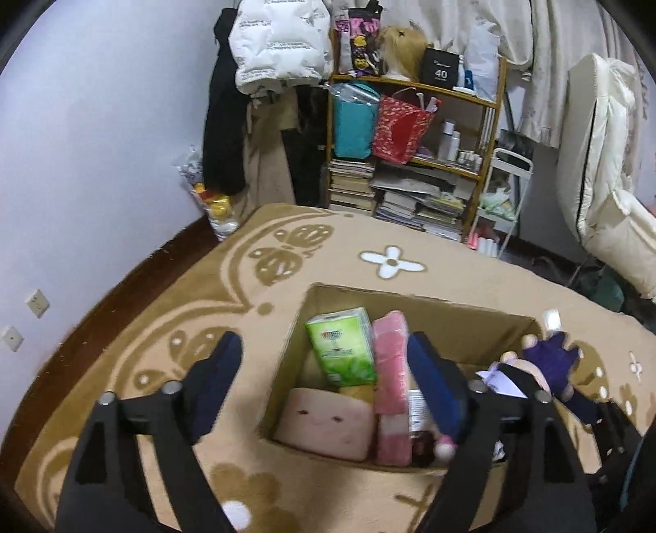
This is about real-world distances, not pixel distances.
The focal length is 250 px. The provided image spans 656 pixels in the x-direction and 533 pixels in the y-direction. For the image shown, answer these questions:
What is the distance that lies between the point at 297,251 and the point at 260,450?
1.098ft

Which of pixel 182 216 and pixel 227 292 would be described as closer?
pixel 227 292

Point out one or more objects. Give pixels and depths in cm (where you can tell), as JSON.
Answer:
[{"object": "green tissue pack", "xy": [342, 349], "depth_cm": 22.2}, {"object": "cardboard box", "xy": [410, 297], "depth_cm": 21.6}, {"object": "cream padded chair", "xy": [607, 172]}, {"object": "crowded wooden shelf", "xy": [447, 93], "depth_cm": 70.8}, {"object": "pink wrapped pack", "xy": [392, 377], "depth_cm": 18.5}]

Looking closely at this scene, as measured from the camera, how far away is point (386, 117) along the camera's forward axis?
0.81m

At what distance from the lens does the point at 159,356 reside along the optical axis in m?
0.28

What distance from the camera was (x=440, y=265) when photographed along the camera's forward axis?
0.43 m

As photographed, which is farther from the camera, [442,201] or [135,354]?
[442,201]

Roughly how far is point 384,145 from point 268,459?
1.00 meters

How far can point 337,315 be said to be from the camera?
0.23 meters

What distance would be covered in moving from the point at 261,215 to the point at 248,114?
56.8 cm

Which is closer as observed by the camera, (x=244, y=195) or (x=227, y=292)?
(x=227, y=292)

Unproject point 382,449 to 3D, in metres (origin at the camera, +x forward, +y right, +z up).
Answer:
(0.151, 0.044, -0.138)

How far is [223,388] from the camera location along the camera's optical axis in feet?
0.27

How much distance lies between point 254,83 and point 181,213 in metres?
0.74

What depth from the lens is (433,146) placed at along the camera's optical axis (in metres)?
0.97

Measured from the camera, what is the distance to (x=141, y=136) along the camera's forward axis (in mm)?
726

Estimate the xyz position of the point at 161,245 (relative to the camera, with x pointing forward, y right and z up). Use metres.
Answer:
(1.034, -0.781, 0.107)

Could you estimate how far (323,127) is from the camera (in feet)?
3.45
